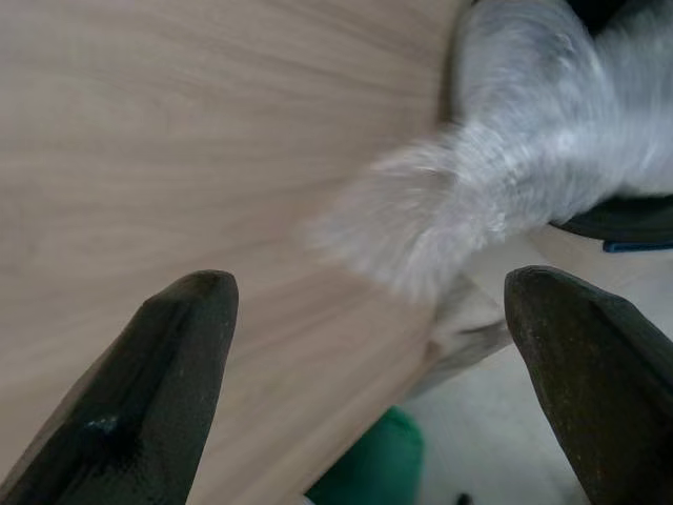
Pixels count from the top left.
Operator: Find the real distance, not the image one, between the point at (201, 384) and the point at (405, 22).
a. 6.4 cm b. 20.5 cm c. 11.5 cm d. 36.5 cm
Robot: d
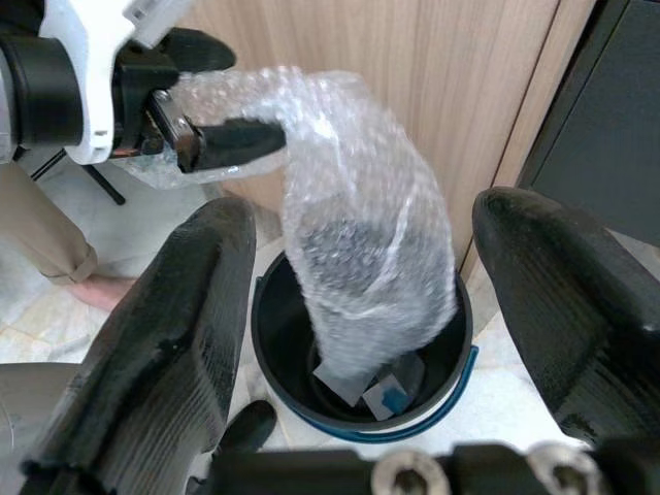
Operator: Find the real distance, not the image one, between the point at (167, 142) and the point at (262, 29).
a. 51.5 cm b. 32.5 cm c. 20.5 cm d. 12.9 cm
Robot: b
